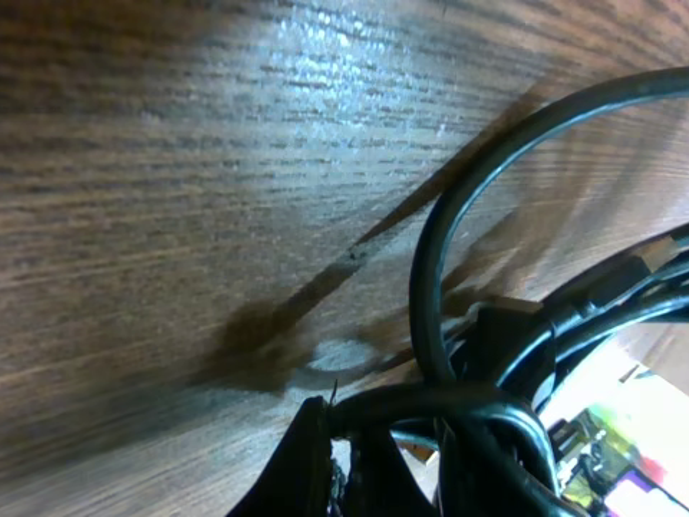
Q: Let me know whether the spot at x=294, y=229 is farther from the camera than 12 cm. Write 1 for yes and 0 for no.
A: 0
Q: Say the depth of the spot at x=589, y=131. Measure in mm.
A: 117 mm
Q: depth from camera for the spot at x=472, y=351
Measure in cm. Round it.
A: 13 cm
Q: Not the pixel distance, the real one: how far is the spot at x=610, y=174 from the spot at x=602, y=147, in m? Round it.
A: 0.02 m
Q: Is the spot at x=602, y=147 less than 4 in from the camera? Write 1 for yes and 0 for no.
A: 0
